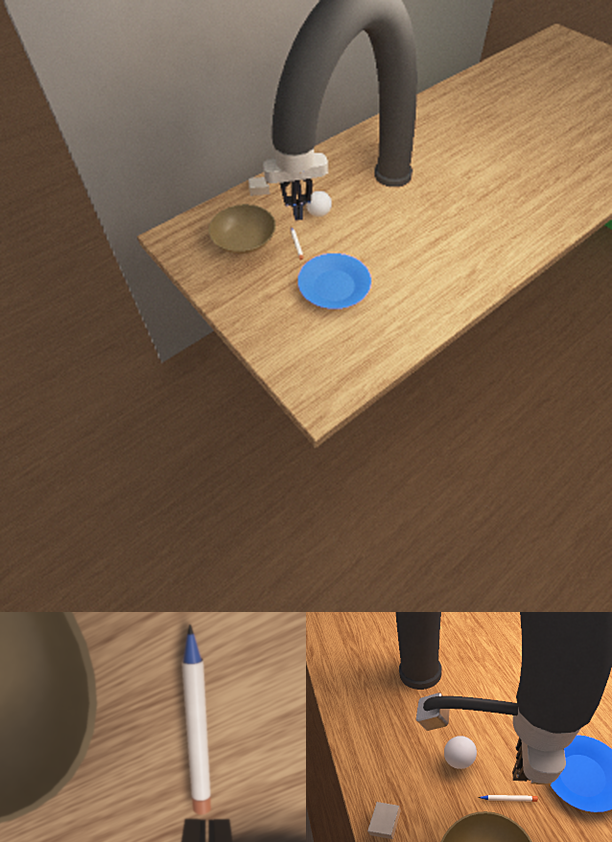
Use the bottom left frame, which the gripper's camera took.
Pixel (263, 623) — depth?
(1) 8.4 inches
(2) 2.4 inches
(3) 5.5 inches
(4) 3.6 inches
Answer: (1) 8.4 inches
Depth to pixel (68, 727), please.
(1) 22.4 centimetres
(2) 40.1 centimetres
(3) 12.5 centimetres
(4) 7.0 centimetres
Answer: (1) 22.4 centimetres
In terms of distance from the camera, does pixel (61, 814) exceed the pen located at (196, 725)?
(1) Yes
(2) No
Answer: (1) Yes
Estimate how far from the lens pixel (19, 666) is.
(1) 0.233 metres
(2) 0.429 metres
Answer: (1) 0.233 metres
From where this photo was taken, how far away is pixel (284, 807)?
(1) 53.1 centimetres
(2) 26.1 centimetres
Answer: (2) 26.1 centimetres
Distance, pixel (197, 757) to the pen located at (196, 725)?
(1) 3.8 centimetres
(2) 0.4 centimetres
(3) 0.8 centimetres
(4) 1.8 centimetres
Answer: (4) 1.8 centimetres
